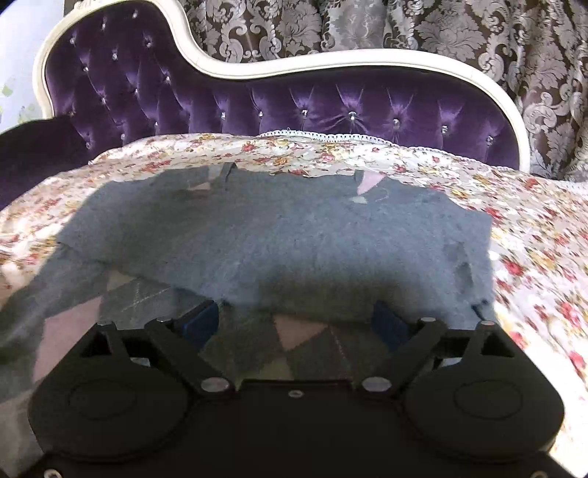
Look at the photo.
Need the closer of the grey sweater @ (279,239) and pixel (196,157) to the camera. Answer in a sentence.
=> Between the grey sweater @ (279,239) and pixel (196,157), the lens is nearest to the grey sweater @ (279,239).
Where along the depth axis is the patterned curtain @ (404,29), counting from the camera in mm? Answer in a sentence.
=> Seen from the camera, the patterned curtain @ (404,29) lies at a depth of 354 millimetres.
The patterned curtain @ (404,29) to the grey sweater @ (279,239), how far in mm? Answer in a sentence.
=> The 3D distance between the patterned curtain @ (404,29) and the grey sweater @ (279,239) comes to 454 millimetres.
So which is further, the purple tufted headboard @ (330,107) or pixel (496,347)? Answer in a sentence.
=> Comparing the purple tufted headboard @ (330,107) with pixel (496,347), the object at greater depth is the purple tufted headboard @ (330,107).
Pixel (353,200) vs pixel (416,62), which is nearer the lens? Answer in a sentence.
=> Looking at pixel (353,200) and pixel (416,62), what sits nearer the lens is pixel (353,200).
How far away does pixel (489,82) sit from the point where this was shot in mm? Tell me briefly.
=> Looking through the camera, pixel (489,82) is about 362 millimetres away.
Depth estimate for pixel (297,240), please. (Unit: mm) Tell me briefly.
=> In camera coordinates, pixel (297,240) has a depth of 205 millimetres.
